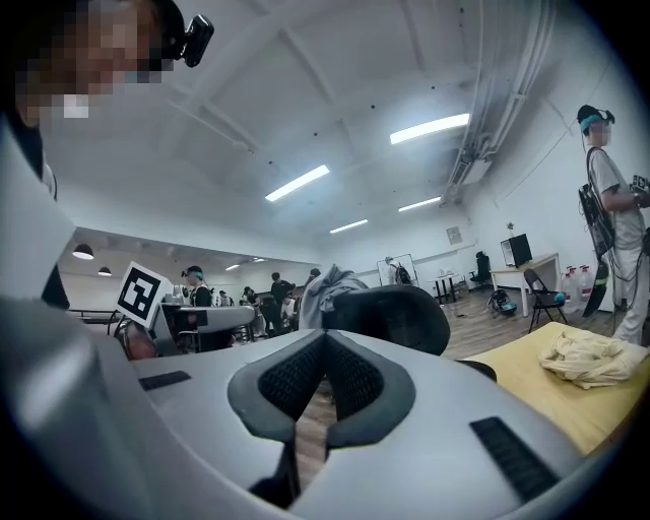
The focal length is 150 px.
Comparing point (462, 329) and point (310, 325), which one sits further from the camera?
point (462, 329)

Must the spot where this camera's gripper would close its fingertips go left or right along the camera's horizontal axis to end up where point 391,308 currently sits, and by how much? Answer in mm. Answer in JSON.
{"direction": "right", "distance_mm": 133}

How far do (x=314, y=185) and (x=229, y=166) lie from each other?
1943 millimetres

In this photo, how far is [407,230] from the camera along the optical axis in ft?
15.522

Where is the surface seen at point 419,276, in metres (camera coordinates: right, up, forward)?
(3.047, -0.652, 4.543)

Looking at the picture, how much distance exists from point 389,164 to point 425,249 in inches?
115.68

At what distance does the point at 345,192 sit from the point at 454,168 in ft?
8.767

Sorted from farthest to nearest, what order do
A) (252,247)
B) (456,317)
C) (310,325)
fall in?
(252,247) → (456,317) → (310,325)

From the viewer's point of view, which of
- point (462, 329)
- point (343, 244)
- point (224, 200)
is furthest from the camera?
point (343, 244)

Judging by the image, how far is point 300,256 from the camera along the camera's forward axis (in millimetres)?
5043

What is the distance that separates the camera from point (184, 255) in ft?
12.884

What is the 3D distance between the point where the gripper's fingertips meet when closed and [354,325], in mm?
218

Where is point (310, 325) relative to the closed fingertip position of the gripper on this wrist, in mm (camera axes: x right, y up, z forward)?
(-26, -89, 195)

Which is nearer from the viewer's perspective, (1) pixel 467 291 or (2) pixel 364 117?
(2) pixel 364 117

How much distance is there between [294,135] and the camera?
7.336ft

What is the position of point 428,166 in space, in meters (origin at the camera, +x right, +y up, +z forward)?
(2.489, 2.227, 3.042)

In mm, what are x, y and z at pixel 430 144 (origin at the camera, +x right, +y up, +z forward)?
(2142, 2320, 2398)

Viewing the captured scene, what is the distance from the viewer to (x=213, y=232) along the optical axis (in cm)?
277.1

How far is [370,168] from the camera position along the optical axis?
3150 millimetres

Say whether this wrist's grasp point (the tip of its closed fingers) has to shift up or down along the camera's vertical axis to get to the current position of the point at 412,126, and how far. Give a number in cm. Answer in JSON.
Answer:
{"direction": "up", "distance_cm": 173.2}

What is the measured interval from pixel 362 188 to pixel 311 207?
5.131 ft

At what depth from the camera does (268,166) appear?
2734mm

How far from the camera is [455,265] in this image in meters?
4.025

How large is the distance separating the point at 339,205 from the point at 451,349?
4.305 m

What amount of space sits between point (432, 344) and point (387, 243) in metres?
5.164

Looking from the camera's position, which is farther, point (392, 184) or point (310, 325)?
point (392, 184)

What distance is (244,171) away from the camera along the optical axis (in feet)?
8.859
